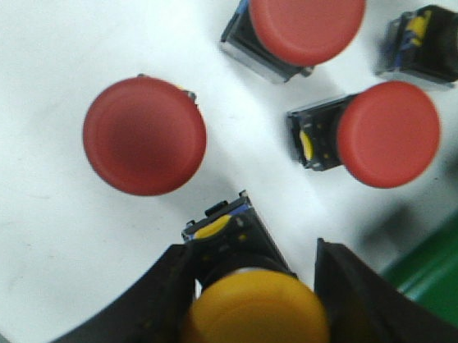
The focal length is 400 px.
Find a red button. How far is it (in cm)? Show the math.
Location: (304, 32)
Endpoints: (256, 33), (355, 33)
Size in pixels = 355 - 256 = 99 px
Real size ≈ 3.3 cm
Distance = focal length × real size / size in pixels = 400 × 3.3 / 99 = 13.3 cm
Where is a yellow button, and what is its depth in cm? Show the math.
Location: (255, 330)
Endpoints: (181, 332), (328, 332)
Size in pixels = 328 - 181 = 147 px
Real size ≈ 3.6 cm
Distance = focal length × real size / size in pixels = 400 × 3.6 / 147 = 9.8 cm
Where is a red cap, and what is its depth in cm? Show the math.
Location: (144, 127)
Endpoints: (90, 109), (200, 164)
Size in pixels = √((200 - 90)² + (164 - 109)²) = 123 px
Real size ≈ 3.8 cm
Distance = focal length × real size / size in pixels = 400 × 3.8 / 123 = 12.4 cm
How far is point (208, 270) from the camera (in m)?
0.137
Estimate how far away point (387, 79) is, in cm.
21.7
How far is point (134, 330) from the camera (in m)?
0.073
